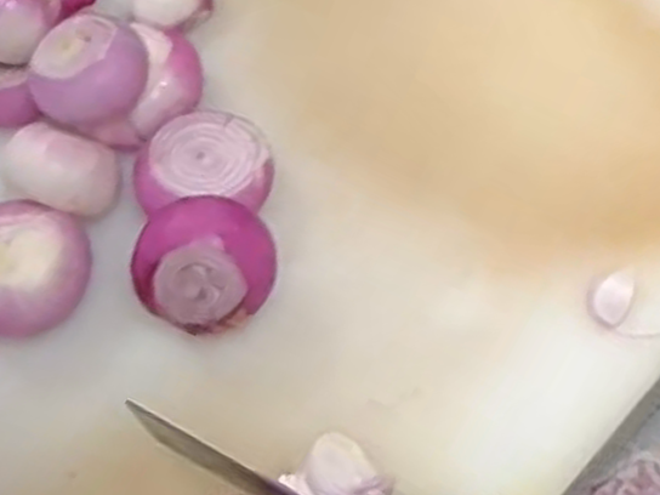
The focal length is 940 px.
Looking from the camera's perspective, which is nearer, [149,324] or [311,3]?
[149,324]

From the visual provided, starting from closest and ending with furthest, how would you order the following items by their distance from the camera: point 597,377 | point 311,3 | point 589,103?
point 597,377
point 589,103
point 311,3

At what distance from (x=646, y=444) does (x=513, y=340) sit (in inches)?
19.53

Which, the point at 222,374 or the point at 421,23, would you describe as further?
the point at 421,23

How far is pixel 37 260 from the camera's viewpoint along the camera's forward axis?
2.149ft

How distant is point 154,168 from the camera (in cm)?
66.4

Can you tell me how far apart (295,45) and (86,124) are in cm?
17.8

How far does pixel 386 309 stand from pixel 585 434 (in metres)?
0.156

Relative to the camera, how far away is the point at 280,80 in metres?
0.740

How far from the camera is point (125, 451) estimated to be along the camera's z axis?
0.653 metres

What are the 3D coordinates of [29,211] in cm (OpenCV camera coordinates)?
(-21.0, -2.5, 67.2)

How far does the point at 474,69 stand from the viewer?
2.406 ft

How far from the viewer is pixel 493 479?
0.604 metres

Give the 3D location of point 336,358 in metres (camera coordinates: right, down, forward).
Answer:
(0.005, 0.076, 0.644)

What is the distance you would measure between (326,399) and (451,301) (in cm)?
10.9

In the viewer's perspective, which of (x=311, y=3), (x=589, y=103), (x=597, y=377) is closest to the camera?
(x=597, y=377)

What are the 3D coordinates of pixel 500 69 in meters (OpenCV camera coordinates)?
(0.134, -0.140, 0.729)

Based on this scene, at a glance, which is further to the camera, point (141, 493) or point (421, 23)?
point (421, 23)

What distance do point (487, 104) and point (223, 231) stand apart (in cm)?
23.6

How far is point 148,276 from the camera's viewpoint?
61.6cm

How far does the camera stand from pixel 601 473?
1.033 meters

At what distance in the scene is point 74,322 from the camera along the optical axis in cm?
67.0
